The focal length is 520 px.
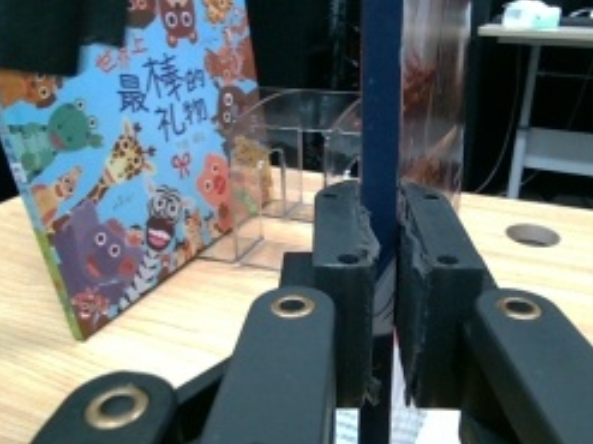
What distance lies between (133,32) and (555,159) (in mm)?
1728

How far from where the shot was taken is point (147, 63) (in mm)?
396

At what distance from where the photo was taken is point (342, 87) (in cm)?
212.6

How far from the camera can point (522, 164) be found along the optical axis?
1779 millimetres

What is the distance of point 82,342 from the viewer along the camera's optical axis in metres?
0.367

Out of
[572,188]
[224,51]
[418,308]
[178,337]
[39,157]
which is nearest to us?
[418,308]

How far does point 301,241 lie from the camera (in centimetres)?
48.8

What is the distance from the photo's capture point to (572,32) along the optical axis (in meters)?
1.278

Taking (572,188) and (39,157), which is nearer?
(39,157)

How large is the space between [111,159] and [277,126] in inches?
6.64

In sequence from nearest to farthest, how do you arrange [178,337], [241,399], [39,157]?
1. [241,399]
2. [39,157]
3. [178,337]

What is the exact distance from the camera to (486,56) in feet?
5.420

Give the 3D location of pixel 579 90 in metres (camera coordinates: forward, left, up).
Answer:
(1.755, -0.999, 0.465)

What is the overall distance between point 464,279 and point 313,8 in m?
2.094

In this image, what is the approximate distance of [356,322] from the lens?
78mm

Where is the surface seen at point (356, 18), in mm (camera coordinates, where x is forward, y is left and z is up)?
(2010, -238, 800)

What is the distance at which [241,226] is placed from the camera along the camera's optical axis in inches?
17.48

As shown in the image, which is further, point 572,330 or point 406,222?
point 406,222

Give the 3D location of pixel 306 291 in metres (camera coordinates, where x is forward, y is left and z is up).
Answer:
(0.073, -0.001, -0.010)

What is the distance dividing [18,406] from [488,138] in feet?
6.165

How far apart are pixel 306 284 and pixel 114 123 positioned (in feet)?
1.062

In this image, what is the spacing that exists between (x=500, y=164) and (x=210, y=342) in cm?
184.3

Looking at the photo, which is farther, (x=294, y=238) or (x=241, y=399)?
(x=294, y=238)
